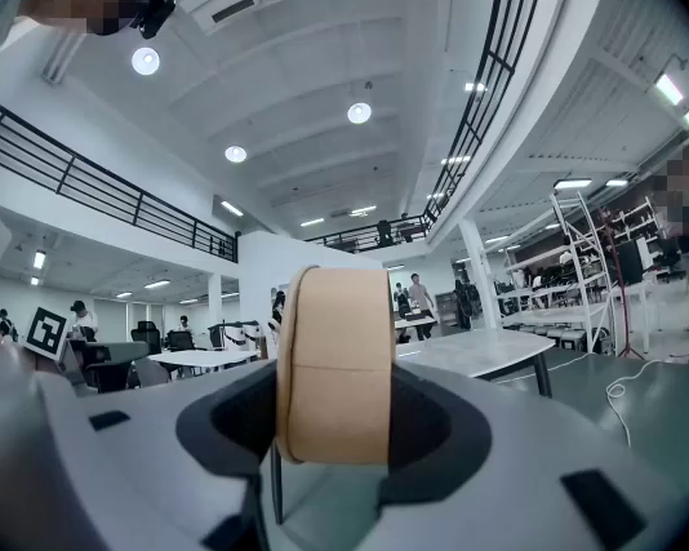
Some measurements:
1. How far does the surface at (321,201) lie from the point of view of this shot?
26 feet.
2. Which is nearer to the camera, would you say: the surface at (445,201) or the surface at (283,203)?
The surface at (445,201).
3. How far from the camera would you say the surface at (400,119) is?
15 feet.
